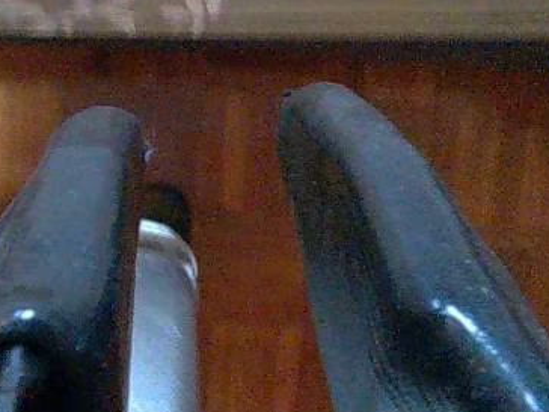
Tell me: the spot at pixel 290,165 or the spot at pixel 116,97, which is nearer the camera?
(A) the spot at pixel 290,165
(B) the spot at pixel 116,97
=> A
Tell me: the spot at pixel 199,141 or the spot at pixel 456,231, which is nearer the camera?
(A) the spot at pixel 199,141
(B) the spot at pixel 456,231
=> B
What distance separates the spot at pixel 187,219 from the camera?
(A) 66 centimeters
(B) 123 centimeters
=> A
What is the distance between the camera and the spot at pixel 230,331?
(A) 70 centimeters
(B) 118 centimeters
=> A
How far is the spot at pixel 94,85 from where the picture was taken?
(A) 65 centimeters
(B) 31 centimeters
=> A
